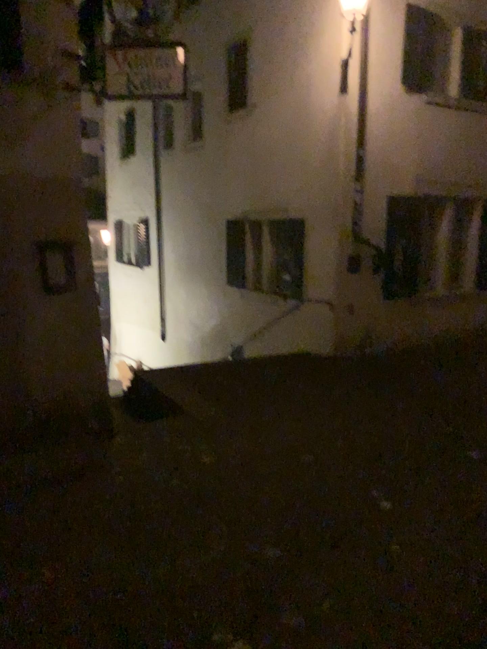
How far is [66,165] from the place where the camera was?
4.51 meters

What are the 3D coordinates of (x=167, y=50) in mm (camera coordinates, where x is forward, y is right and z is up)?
(4453, -621, 2208)

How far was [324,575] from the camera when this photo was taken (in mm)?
2982

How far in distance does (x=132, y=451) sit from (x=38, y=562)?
189cm

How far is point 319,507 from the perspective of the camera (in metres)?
3.83

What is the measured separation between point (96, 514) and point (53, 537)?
1.23 ft

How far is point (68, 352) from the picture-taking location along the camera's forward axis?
462cm

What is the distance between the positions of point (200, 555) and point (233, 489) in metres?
0.95

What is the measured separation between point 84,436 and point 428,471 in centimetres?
307

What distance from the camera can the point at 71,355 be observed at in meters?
4.65

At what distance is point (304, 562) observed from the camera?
3100 millimetres

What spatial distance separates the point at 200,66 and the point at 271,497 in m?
3.63

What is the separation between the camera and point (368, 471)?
14.9ft

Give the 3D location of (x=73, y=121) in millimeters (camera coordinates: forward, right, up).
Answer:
(4527, -1421, 1647)

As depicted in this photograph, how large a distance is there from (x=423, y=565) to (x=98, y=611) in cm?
182

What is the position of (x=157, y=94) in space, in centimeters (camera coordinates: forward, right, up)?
(460, -73, 191)

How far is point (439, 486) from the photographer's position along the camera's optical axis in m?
4.28

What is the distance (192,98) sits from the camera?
4.64 metres
